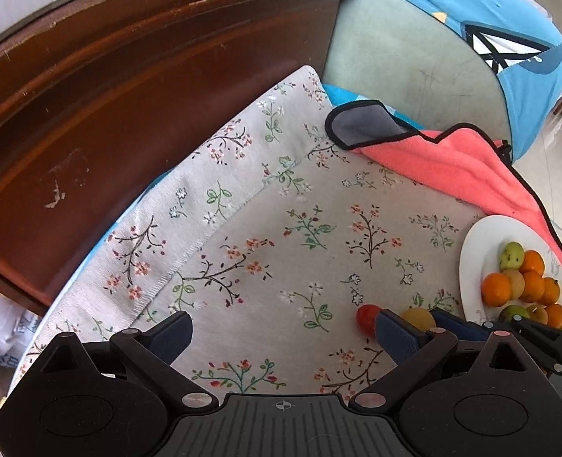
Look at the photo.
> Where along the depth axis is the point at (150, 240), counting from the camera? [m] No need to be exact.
0.20 metres.
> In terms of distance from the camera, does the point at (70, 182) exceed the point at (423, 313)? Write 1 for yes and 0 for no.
0
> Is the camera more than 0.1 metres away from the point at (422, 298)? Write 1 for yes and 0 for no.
1
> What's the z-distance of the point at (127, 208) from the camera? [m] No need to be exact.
0.20 metres.
